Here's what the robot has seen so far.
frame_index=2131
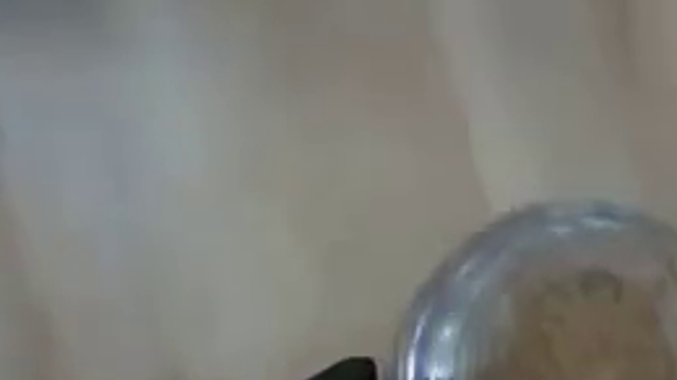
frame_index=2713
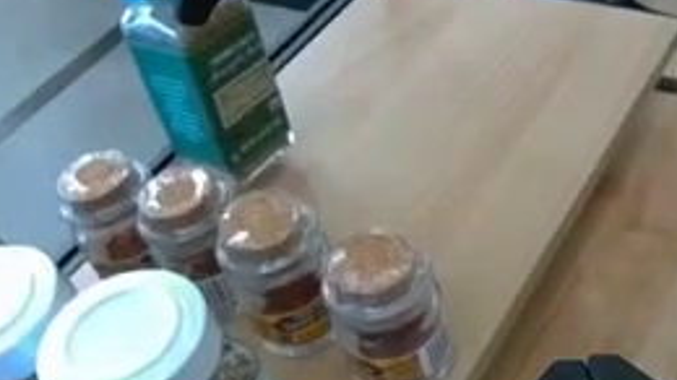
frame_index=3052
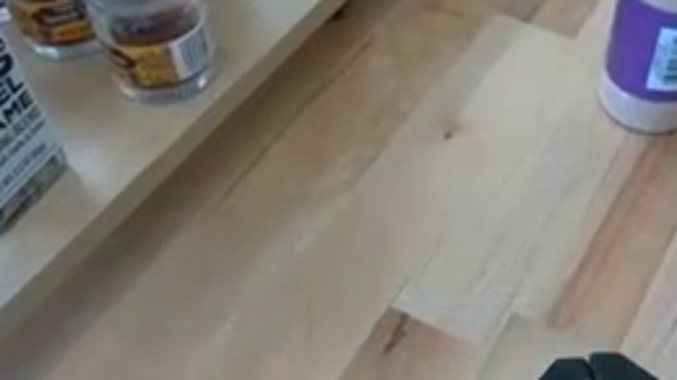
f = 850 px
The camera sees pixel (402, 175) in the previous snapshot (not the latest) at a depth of 41.0 cm.
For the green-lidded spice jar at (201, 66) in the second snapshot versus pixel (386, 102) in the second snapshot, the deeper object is pixel (386, 102) in the second snapshot.
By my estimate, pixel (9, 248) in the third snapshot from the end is 14.2 cm from the camera.
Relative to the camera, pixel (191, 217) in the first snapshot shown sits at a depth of 14.4 cm.
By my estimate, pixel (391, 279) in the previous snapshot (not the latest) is 28.3 cm from the camera.
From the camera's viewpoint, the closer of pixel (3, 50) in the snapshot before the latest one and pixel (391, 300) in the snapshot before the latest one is pixel (391, 300) in the snapshot before the latest one.
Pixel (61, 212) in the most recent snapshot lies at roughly 31.8 cm from the camera.
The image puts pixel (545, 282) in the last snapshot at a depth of 33.0 cm.
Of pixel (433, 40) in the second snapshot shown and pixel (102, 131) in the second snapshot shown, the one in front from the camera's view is pixel (433, 40) in the second snapshot shown.
